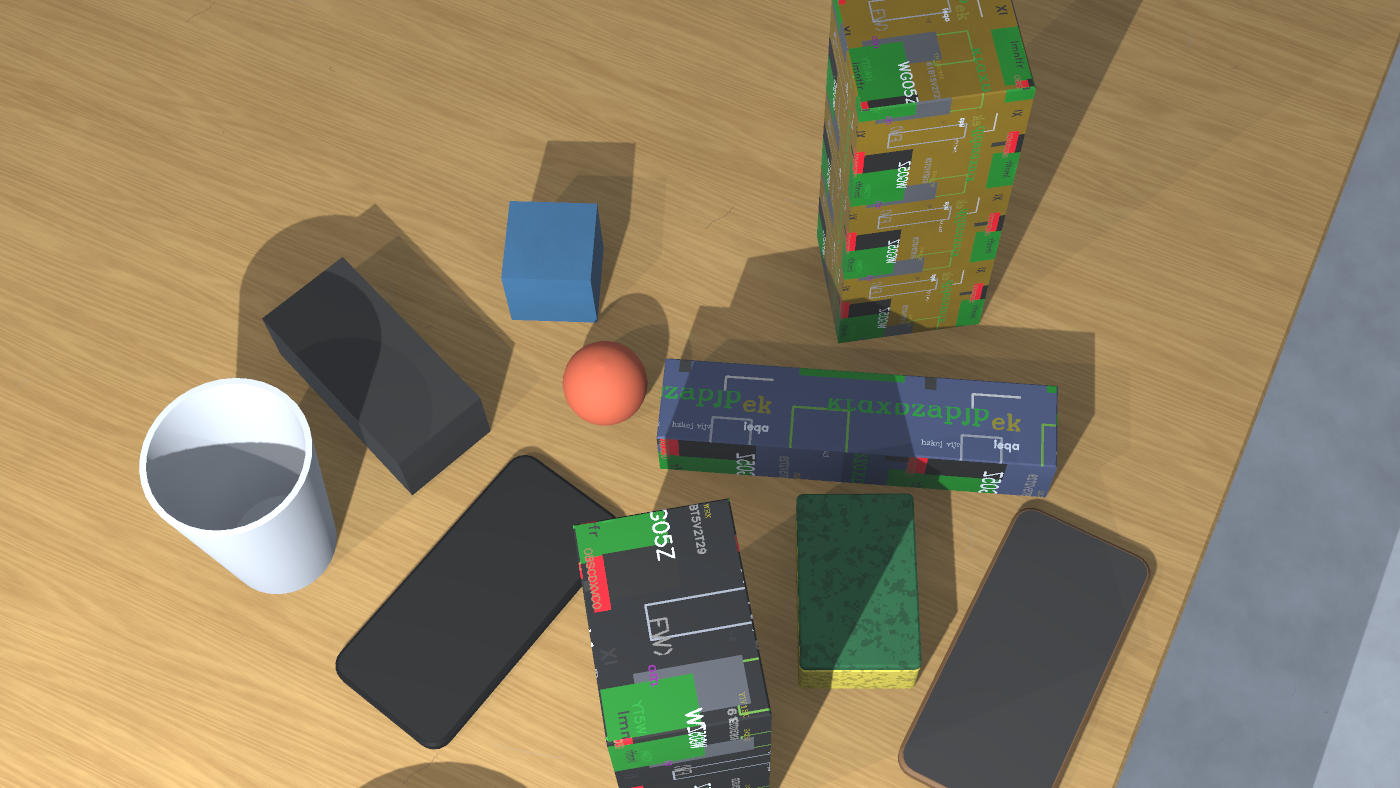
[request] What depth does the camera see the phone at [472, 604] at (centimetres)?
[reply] 88.5
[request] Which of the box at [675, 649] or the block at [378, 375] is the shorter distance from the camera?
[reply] box
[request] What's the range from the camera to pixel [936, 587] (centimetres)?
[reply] 89.2
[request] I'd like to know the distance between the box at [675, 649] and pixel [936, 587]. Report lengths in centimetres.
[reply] 21.7
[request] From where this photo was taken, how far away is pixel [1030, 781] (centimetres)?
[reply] 84.1
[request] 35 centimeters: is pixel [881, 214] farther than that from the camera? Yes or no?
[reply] yes
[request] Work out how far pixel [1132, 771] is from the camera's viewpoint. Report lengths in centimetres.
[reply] 160.8
